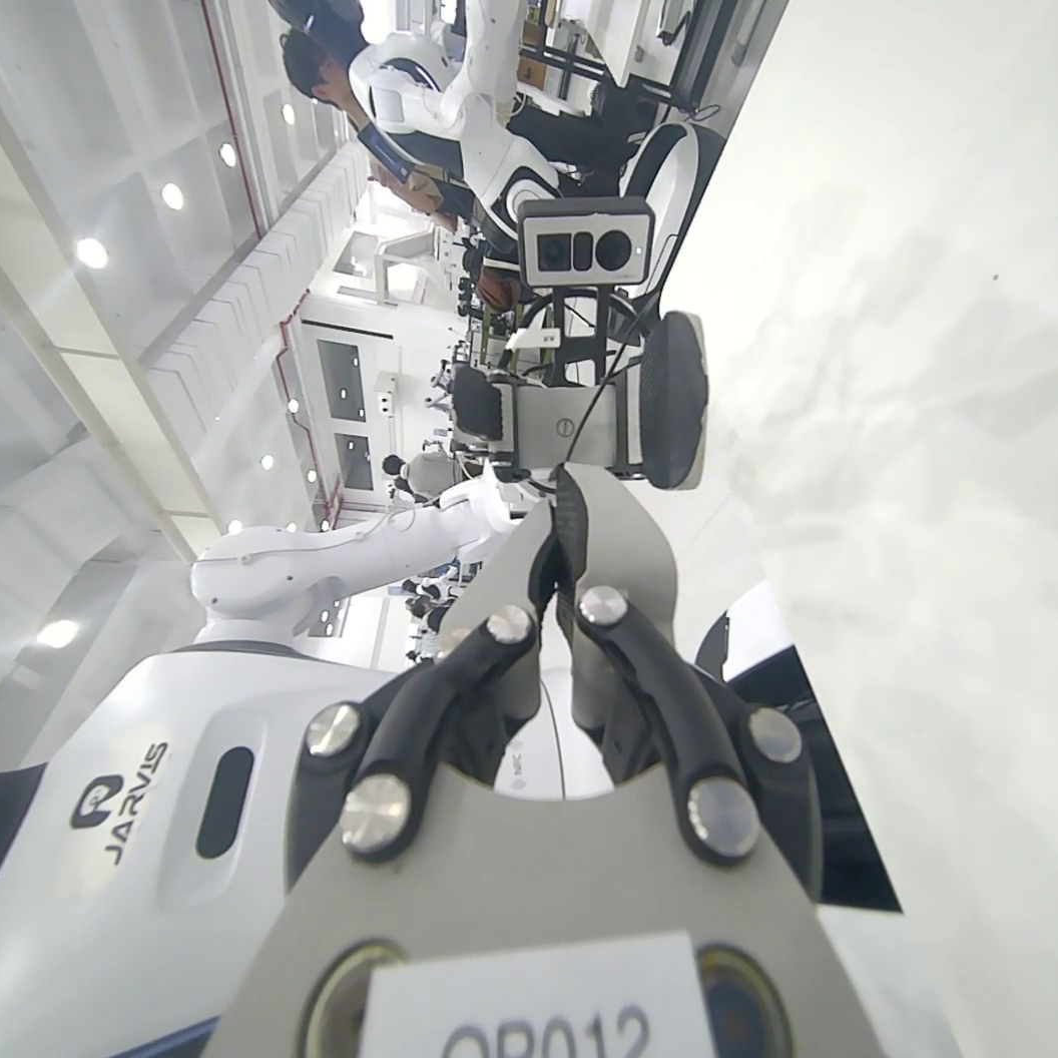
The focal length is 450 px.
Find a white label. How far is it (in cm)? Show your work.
Pixel: (626, 997)
Opposite edges: (369, 994), (701, 994)
Size in pixels = 701 - 369 = 332 px
Physical size ≈ 3.3 cm
Distance from the camera = focal length * physical size / size in pixels = 450 * 3.3 / 332 = 4.5 cm
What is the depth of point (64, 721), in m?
3.326
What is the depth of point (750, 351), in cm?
35.5
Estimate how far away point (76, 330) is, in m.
2.894
